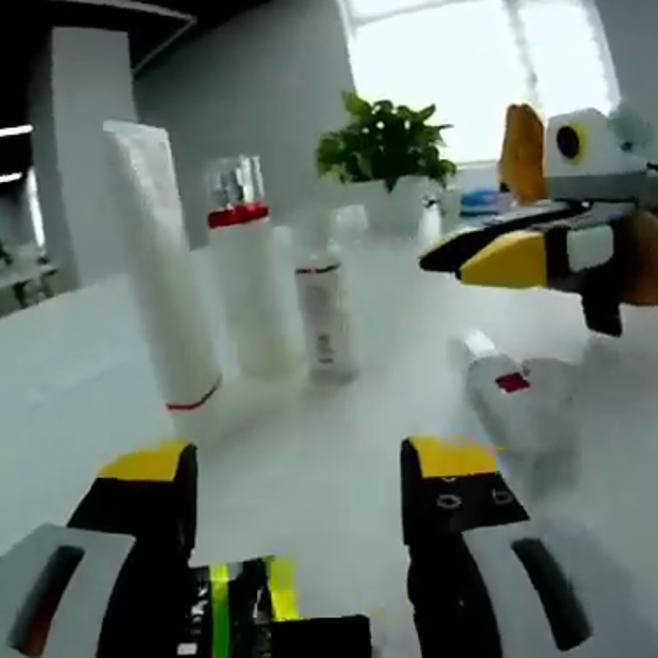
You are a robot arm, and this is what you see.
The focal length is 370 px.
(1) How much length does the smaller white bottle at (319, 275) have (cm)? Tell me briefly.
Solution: About 11.9cm, I think.
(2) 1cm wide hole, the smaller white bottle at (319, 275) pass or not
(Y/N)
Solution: N
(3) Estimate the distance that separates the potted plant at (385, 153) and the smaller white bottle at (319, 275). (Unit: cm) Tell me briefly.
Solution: roughly 71.3cm
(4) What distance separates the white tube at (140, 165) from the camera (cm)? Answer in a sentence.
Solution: It's 17.0cm away.
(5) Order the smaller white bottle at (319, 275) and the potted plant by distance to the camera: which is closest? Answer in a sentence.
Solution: It's the smaller white bottle.
